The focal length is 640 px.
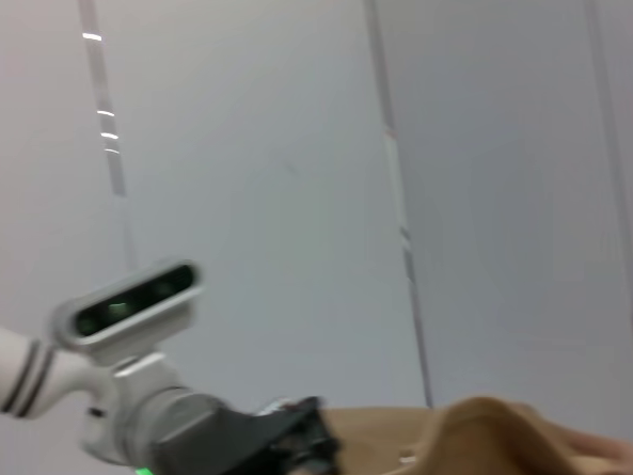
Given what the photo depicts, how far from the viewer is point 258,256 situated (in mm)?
899

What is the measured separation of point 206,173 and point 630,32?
1.732 feet

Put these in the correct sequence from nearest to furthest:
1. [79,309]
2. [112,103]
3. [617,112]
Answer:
[79,309] < [617,112] < [112,103]

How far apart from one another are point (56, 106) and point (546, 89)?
22.88 inches

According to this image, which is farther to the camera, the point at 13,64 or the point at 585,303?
the point at 13,64

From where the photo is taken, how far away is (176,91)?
2.845ft

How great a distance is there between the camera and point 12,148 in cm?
79.6

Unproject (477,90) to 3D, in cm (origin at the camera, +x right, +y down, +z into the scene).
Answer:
(19.8, -18.1, 80.0)

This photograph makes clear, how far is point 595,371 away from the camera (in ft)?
2.231

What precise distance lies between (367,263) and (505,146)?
0.913 ft

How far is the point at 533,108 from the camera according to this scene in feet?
2.365

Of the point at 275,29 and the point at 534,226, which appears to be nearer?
the point at 534,226

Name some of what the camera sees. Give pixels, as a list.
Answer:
- bag (484, 447)

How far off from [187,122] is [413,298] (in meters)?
0.417

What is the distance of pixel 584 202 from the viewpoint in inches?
26.33

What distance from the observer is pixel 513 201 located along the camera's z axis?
0.766 m

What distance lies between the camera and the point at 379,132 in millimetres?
968

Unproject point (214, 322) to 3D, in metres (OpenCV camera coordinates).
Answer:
(-0.139, 0.116, 0.875)
